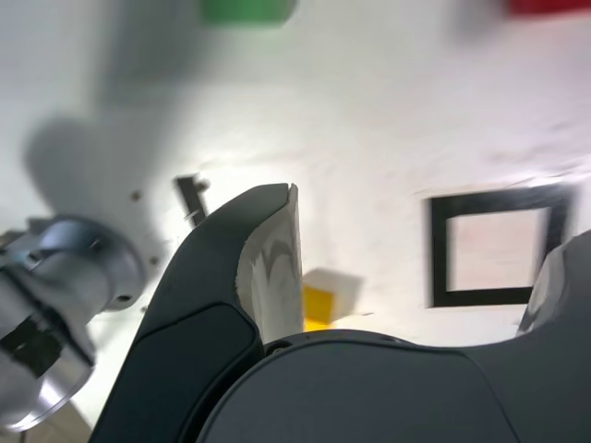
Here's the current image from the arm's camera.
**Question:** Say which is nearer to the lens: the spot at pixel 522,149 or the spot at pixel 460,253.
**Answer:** That would be the spot at pixel 522,149.

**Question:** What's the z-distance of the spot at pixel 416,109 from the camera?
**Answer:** About 23.3 cm.

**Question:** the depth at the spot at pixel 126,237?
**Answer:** Around 32.9 cm.

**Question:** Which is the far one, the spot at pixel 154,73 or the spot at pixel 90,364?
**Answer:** The spot at pixel 90,364 is the farther one.

